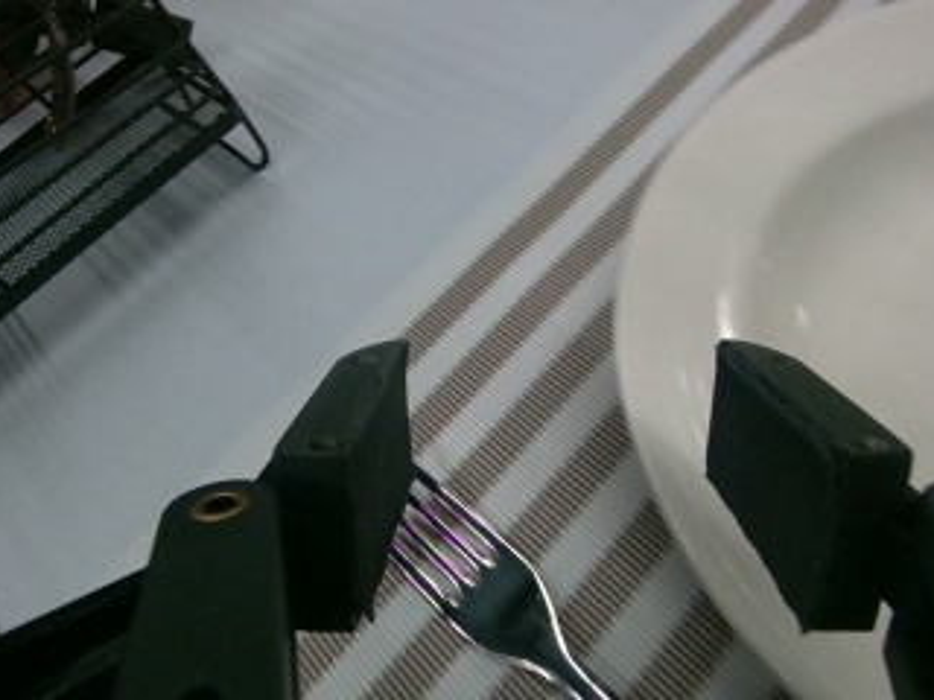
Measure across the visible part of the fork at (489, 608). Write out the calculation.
Actual span ~ 2.3 cm
Edge pixels: (463, 634), (532, 566)
Span in the image = sqrt((532 - 463)**2 + (634 - 566)**2) = 97 px
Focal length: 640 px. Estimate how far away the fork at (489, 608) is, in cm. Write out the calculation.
Depth = focal length * actual span / span in the image = 640 * 2.3 / 97 = 15.2 cm
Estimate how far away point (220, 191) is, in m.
0.26
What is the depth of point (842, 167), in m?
0.17
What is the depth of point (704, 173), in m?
0.17
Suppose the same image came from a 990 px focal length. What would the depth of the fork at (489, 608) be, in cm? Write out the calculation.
Depth = focal length * actual span / span in the image = 990 * 2.3 / 97 = 23.5 cm
